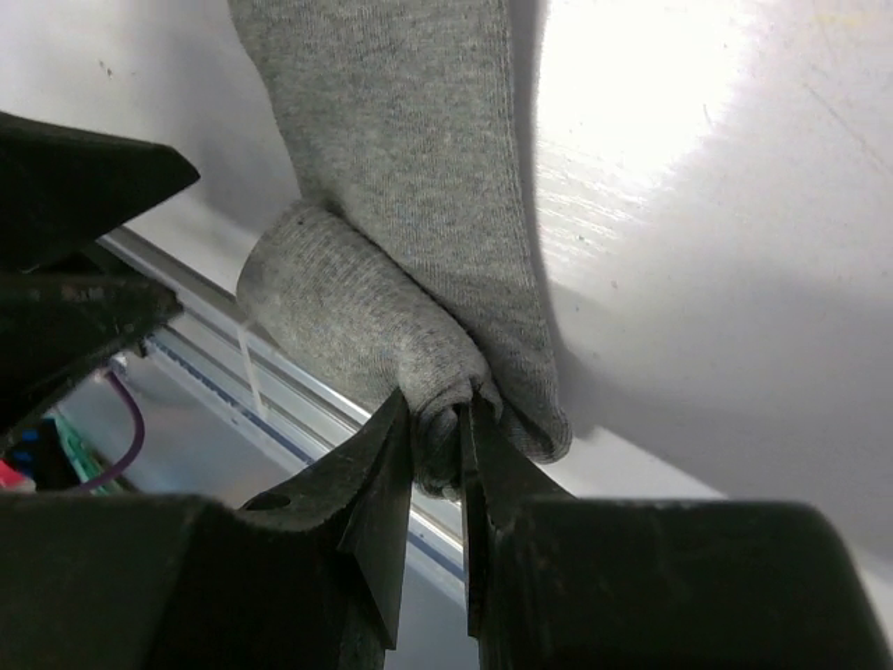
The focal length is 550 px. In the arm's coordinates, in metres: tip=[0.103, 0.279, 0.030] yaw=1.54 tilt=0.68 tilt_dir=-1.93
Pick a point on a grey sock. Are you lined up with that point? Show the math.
Grey sock: pixel (388, 90)
Spot straight below the gripper: (483, 360)
Offset right in the picture: about -0.023 m
Offset up in the picture: about 0.073 m
Picture right, in the arm's axes = (cos(yaw), sin(yaw)) = (cos(1.54), sin(1.54)) = (0.031, 1.000)
Picture up, in the arm's axes = (-sin(yaw), cos(yaw)) = (-1.000, 0.031)
Move = offset right * picture right + offset up * picture up = -0.023 * (0.031, 1.000) + 0.073 * (-1.000, 0.031) = (-0.074, -0.021) m
Target = tip + move = (0.103, 0.279) + (-0.074, -0.021) = (0.029, 0.258) m
Distance to move = sqrt((-0.074)^2 + (-0.021)^2) = 0.077 m
Lined up (within 0.02 m)? 0.077 >= 0.02, so no
